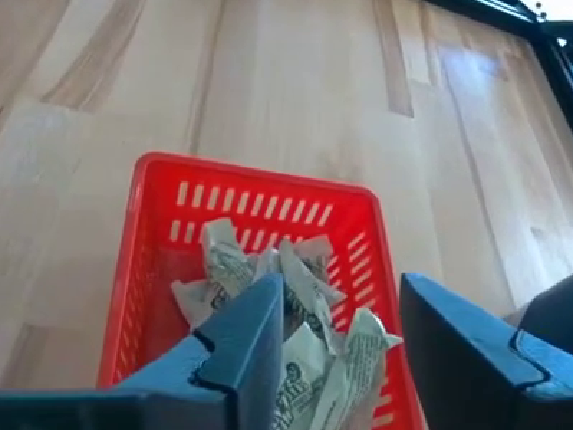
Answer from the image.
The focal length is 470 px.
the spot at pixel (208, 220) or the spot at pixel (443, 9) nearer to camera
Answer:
The spot at pixel (208, 220).
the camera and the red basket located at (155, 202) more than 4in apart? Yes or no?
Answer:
Yes.
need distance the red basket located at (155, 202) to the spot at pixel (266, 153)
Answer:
Around 4.1in.
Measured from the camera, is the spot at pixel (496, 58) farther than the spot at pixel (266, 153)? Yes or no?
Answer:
Yes.
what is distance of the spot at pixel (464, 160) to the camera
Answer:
Around 14.2in.
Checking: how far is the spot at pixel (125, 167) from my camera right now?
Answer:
Around 10.3in.
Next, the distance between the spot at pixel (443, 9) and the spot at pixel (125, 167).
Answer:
Around 16.0in.
